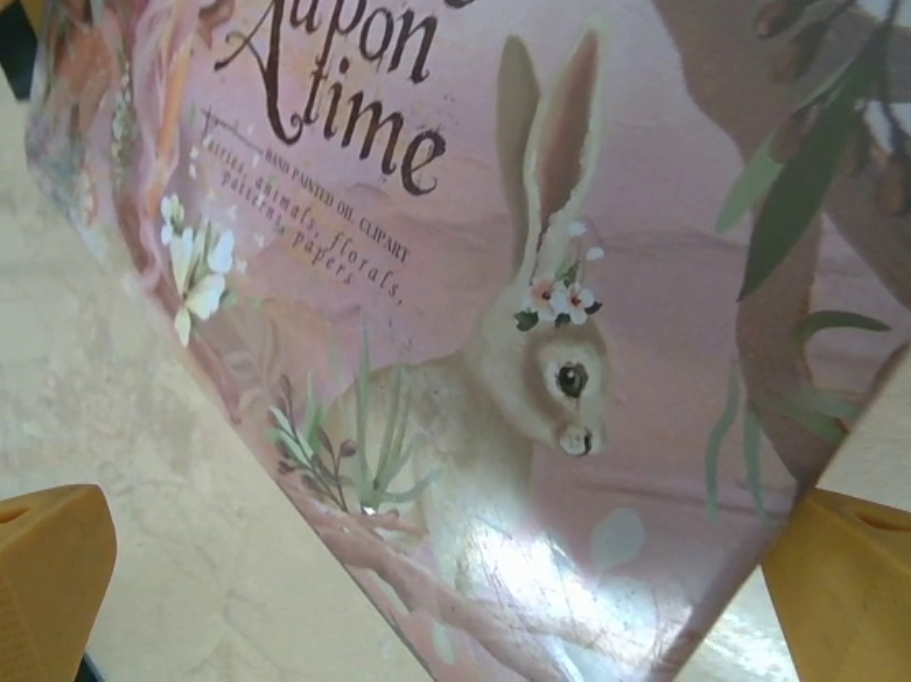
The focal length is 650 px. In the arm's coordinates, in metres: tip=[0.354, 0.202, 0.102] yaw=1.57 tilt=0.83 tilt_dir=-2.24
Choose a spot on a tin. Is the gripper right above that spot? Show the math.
Tin: at (567, 303)
Where the gripper would land: (471, 502)
Error right in the picture: about 0.015 m
Error up in the picture: about 0.031 m
Picture right, in the arm's axes = (cos(yaw), sin(yaw)) = (cos(1.57), sin(1.57)) = (0.001, 1.000)
Picture up, in the arm's axes = (-sin(yaw), cos(yaw)) = (-1.000, 0.001)
Move = error right * picture right + error up * picture up = 0.015 * (0.001, 1.000) + 0.031 * (-1.000, 0.001) = (-0.031, 0.015) m
Goal = tip + move = (0.354, 0.202) + (-0.031, 0.015) = (0.323, 0.217) m
Length of the move = sqrt((-0.031)^2 + 0.015^2) = 0.034 m
Lined up (within 0.02 m)? 0.034 >= 0.02, so no
